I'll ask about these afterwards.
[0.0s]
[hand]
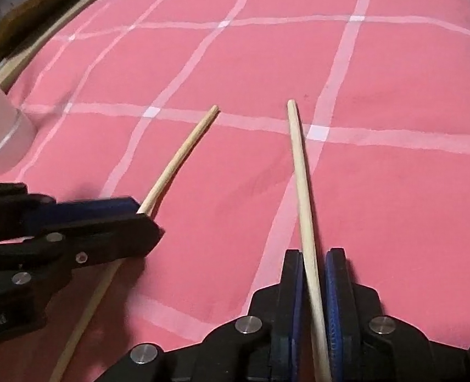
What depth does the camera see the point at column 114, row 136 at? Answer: 210 mm.
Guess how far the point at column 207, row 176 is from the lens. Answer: 164 mm.
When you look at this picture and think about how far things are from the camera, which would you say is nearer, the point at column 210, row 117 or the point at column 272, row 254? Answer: The point at column 272, row 254.
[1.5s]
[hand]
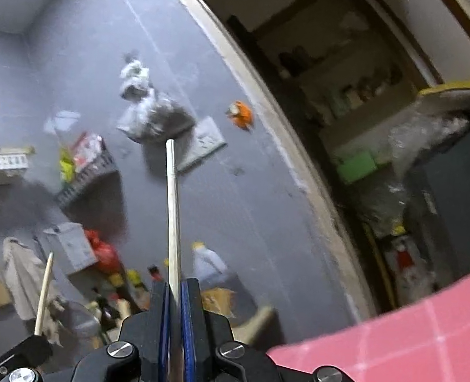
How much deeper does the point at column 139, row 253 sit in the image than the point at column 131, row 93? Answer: 151 mm.
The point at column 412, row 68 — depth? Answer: 1648 mm.
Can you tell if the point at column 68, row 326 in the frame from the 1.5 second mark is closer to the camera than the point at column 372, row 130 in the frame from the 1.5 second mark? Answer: Yep.
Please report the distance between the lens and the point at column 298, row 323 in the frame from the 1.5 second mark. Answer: 821 mm.
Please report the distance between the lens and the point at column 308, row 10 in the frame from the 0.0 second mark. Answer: 222 mm.
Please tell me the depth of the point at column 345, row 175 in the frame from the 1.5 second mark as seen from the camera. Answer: 1840 mm.
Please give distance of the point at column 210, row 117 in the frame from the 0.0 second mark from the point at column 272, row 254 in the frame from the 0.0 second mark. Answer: 91 mm.
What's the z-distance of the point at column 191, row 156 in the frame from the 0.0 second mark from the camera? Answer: 175 mm.
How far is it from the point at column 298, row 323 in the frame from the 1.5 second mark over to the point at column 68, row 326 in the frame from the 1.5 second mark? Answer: 698 mm.
